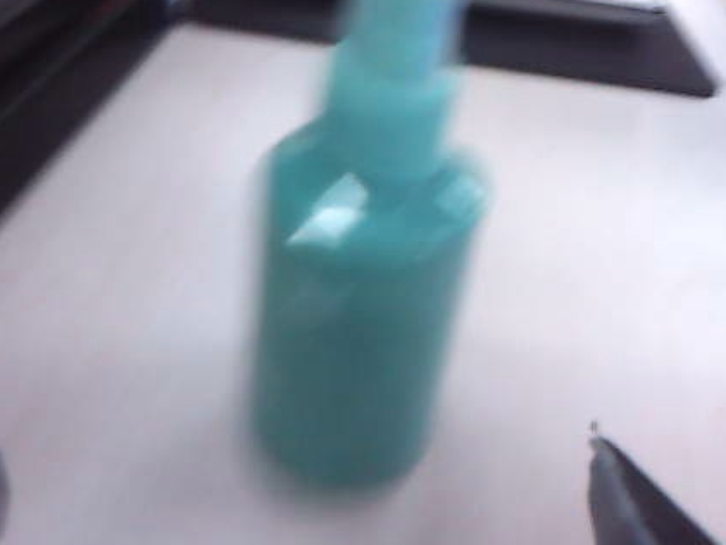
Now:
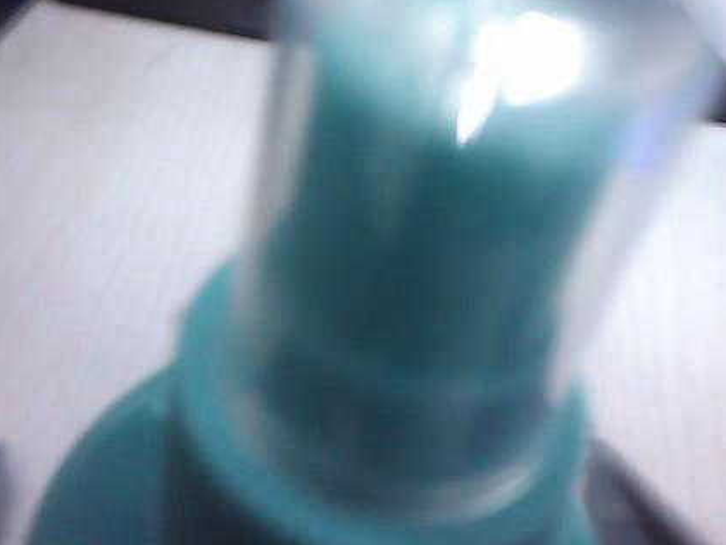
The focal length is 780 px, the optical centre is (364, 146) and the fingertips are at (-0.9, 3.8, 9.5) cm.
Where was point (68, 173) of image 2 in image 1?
[211, 127]
